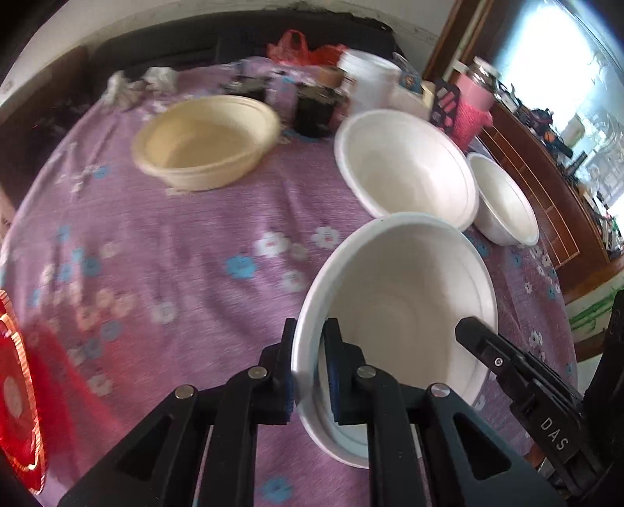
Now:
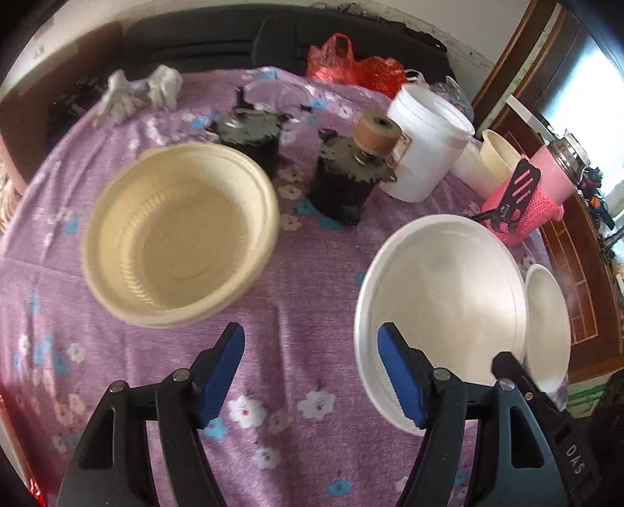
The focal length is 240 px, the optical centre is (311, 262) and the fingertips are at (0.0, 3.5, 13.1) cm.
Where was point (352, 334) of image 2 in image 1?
[340, 191]
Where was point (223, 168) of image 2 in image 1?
[231, 108]
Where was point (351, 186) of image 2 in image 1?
[319, 111]
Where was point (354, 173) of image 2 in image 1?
[319, 99]
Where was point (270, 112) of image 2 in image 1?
[257, 77]
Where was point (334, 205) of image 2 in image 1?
[310, 125]
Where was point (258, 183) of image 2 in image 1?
[260, 109]
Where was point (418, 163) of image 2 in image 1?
[363, 96]
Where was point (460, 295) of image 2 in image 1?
[415, 168]
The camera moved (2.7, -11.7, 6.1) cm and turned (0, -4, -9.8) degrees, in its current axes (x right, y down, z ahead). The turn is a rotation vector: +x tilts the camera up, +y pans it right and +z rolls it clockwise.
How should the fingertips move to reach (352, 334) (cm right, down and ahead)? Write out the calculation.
Same point in image 1: (340, 191)
Lens distortion: small
Corrected for the turn = (340, 191) rotated by (0, 4, 9.8) degrees = (369, 198)
Disparity in y = 198 - 334 = -136 px
Pixels from centre = 198 - 262 = -64 px
Depth = (focal length * move down - pixels from centre * move ahead) / disparity = (240 * (-11.7) - (-64) * 6.1) / (-136) = (-2808 - (-390.4)) / (-136) = -2417.6 / (-136) = 17.8 cm
Right of the camera ≈ 3.2 cm
Down from the camera ≈ 5.5 cm
From the fingertips = (right, down, depth) - fingertips = (3.2, 5.5, 17.8) - (0.0, 3.5, 13.1) = (3.2, 2.0, 4.7) cm
Would the fingertips close on that exact spot? no
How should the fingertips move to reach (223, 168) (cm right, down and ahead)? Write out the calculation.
Same point in image 1: (231, 108)
Lens distortion: too large to triangulate
Depth ≈ 17.1 cm
Right of the camera ≈ -7.0 cm
Down from the camera ≈ -7.5 cm
From the fingertips = (right, down, depth) - fingertips = (-7.0, -7.5, 17.1) - (0.0, 3.5, 13.1) = (-7.0, -11.0, 4.0) cm
Would the fingertips close on that exact spot? no
